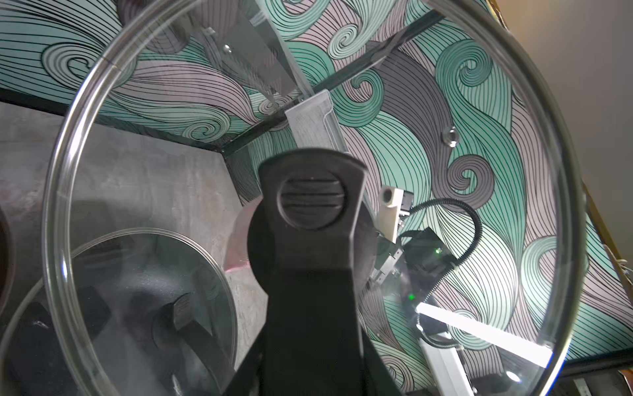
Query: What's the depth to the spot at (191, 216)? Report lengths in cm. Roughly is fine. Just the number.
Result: 58
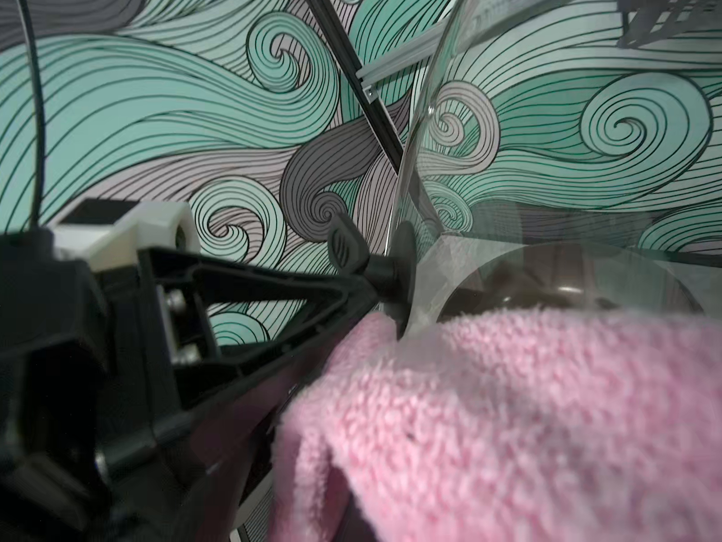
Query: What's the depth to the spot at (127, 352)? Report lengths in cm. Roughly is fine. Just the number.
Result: 7
